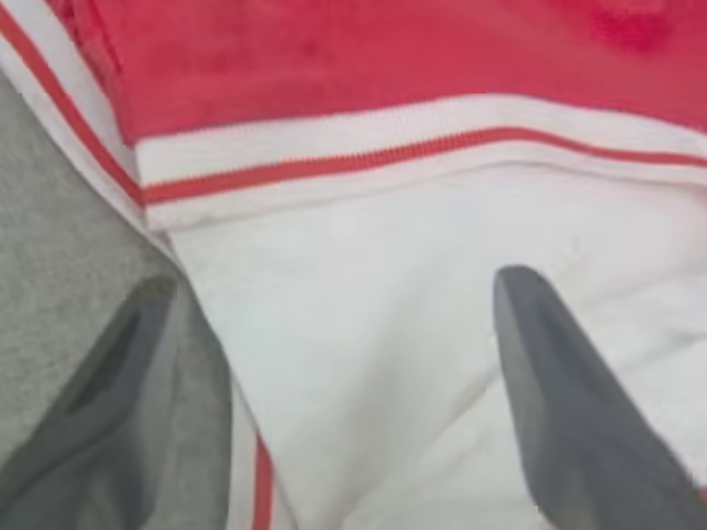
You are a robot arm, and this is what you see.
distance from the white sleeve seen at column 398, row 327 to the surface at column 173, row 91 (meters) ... 0.07
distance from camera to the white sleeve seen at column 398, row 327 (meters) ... 0.16
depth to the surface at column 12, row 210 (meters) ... 0.17
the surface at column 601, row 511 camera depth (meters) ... 0.07
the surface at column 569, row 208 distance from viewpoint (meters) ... 0.17
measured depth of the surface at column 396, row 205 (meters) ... 0.17
